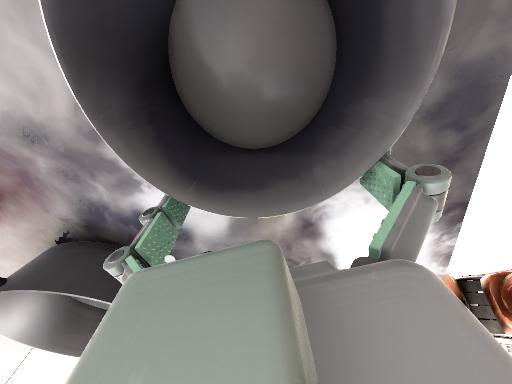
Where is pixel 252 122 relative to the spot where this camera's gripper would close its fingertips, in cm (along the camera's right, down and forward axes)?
(-0.4, -4.7, 0.6)

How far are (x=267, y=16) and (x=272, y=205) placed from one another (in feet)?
0.435

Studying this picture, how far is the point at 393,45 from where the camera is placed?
0.096m

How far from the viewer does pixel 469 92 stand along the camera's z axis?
166 millimetres

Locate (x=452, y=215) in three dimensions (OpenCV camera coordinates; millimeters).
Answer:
(255, 31, 249)

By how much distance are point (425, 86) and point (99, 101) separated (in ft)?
0.504

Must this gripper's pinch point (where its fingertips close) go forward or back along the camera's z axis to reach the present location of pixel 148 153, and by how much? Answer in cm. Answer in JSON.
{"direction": "back", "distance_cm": 5.1}

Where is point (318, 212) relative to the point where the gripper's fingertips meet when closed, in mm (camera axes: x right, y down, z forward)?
(80, 44, 76)

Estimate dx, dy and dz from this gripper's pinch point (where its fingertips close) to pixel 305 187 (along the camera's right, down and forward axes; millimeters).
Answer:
(34, 14, -37)

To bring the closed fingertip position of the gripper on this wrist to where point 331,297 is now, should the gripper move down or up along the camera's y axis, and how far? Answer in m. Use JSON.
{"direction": "down", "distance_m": 0.040}

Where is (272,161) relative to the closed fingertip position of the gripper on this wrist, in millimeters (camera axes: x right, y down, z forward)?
(14, -10, 0)

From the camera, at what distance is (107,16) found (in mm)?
93

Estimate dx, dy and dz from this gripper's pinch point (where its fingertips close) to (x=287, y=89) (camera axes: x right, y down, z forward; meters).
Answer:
(0.026, -0.069, -0.010)

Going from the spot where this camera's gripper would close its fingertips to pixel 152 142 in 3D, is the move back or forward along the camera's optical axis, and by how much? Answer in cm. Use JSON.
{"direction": "back", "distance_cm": 4.6}

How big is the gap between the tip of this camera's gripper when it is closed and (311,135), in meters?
0.057

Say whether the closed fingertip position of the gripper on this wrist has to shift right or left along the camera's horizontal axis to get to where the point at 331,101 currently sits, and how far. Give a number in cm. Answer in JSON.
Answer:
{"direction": "right", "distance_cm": 6.1}

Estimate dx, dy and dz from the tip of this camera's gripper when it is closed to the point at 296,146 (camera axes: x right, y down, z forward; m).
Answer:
(0.036, -0.023, 0.000)

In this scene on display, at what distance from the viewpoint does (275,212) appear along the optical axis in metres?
0.129

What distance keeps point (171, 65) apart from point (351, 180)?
15.9 cm

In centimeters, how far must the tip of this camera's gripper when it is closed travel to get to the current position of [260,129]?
4.3
